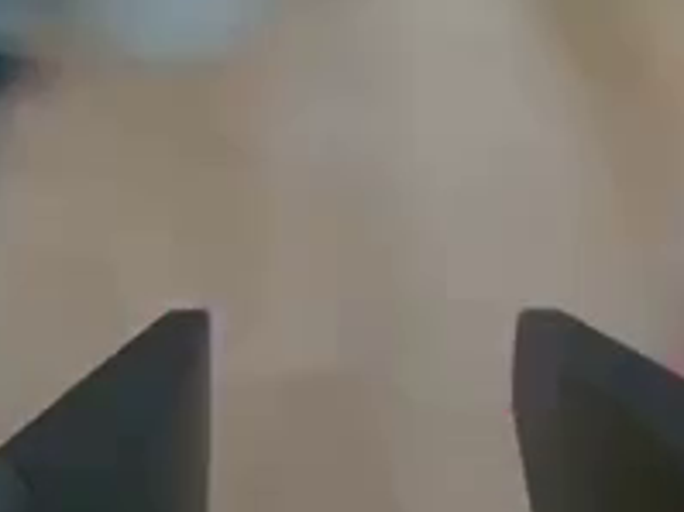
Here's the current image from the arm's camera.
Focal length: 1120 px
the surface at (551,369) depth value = 9.6 centimetres
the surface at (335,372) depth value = 42.7 centimetres
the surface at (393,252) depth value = 46.6 centimetres
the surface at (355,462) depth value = 39.7 centimetres
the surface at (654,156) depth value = 47.6 centimetres
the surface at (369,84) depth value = 55.0 centimetres
